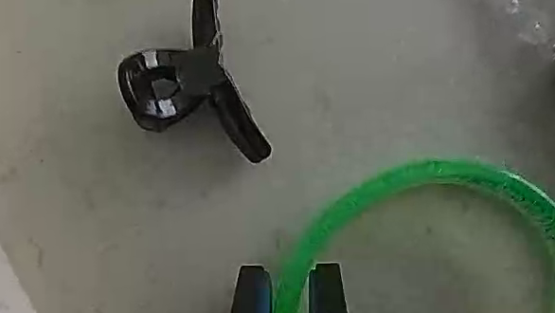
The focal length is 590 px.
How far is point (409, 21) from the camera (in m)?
0.138
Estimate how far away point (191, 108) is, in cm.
12.4
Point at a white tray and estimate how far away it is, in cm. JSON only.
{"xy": [73, 244], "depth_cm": 13.7}
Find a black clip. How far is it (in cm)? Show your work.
Location: (162, 85)
Opposite edges: (125, 102), (226, 69)
Size in pixels = sqrt((226 - 125)^2 + (102 - 69)^2) = 106 px
Physical size: about 2.3 cm
Distance from the camera = focal length * physical size / size in pixels = 590 * 2.3 / 106 = 12.8 cm
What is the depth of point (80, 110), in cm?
13.9
